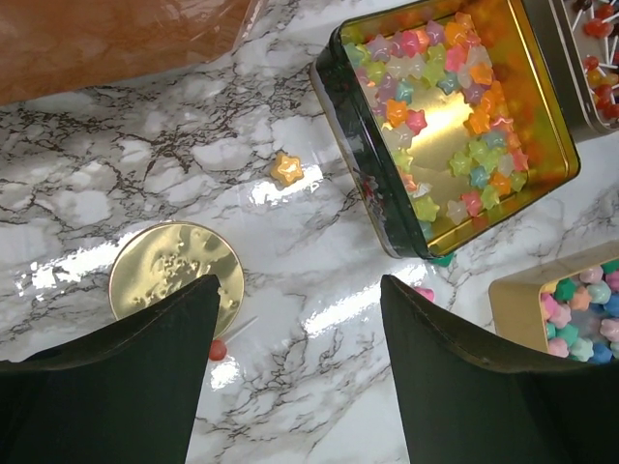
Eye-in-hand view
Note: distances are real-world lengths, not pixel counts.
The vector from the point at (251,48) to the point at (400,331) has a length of 24.1 cm.
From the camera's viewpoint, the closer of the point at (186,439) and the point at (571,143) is the point at (186,439).
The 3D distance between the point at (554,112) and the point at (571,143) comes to 2.9 cm.
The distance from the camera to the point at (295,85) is 28.5 cm.
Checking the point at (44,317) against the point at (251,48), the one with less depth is the point at (44,317).
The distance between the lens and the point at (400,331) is 11.4 cm.
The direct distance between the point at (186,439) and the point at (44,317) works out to 16.7 cm.
